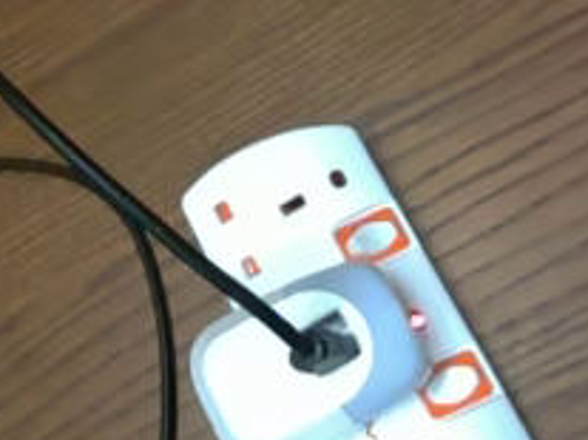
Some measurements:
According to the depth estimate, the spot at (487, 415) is 29 centimeters from the camera.
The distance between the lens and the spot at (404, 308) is 30 centimeters.
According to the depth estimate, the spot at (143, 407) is 34 centimeters from the camera.
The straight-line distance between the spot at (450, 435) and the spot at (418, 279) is 5 centimeters.
